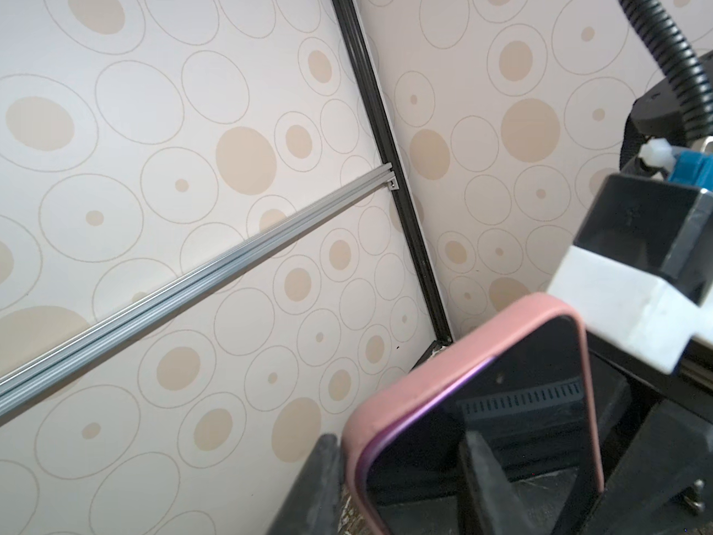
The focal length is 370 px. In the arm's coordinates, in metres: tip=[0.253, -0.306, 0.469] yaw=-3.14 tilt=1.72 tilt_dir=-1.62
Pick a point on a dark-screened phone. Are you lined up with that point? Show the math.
Dark-screened phone: pixel (522, 397)
Spot straight below the gripper: (395, 455)
Error right in the image ≈ 0.036 m
Error up in the image ≈ 0.010 m
Image right, in the arm's axes = (cos(yaw), sin(yaw)) = (cos(-3.14), sin(-3.14)) = (-1.000, -0.002)
Image up, in the arm's axes = (-sin(yaw), cos(yaw)) = (0.002, -1.000)
Move = error right × image right + error up × image up = 0.036 × (-1.000, -0.002) + 0.010 × (0.002, -1.000) = (-0.036, -0.010) m
Goal = tip + move = (0.253, -0.306) + (-0.036, -0.010) = (0.217, -0.316) m
Distance to move = √((-0.036)² + (-0.010)²) = 0.037 m
Lined up (within 0.02 m)? 0.037 ≥ 0.02, so no
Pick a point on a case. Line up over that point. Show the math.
Case: pixel (447, 362)
Spot straight below the gripper: (395, 455)
Error right in the image ≈ 0.020 m
Error up in the image ≈ 0.008 m
Image right, in the arm's axes = (cos(yaw), sin(yaw)) = (cos(-3.14), sin(-3.14)) = (-1.000, -0.002)
Image up, in the arm's axes = (-sin(yaw), cos(yaw)) = (0.002, -1.000)
Move = error right × image right + error up × image up = 0.020 × (-1.000, -0.002) + 0.008 × (0.002, -1.000) = (-0.020, -0.008) m
Goal = tip + move = (0.253, -0.306) + (-0.020, -0.008) = (0.233, -0.314) m
Distance to move = √((-0.020)² + (-0.008)²) = 0.022 m
Already lined up (within 0.02 m)? 0.022 ≥ 0.02, so no
